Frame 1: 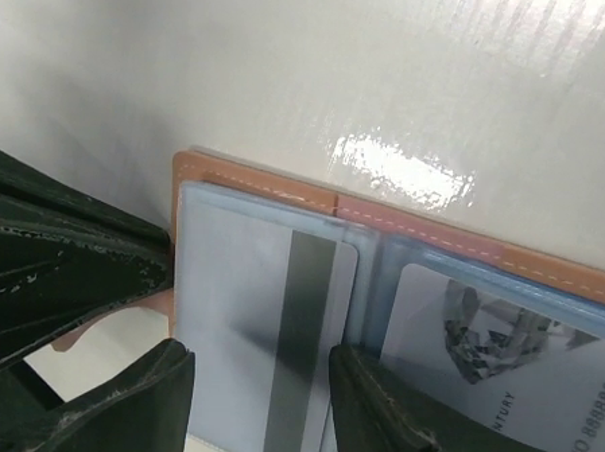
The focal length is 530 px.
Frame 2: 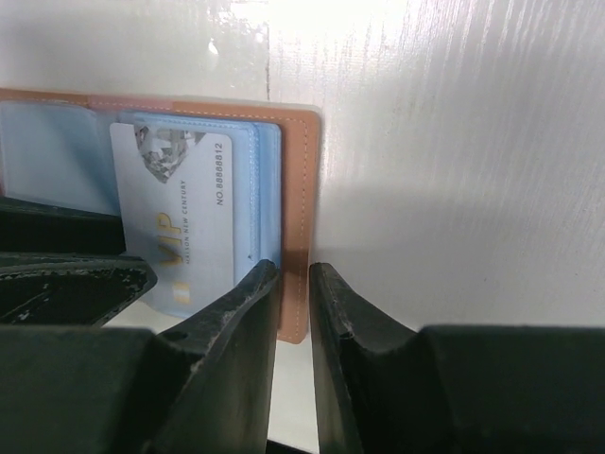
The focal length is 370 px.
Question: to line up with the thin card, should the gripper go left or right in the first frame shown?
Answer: Right

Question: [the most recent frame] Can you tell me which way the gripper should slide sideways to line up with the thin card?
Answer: Left

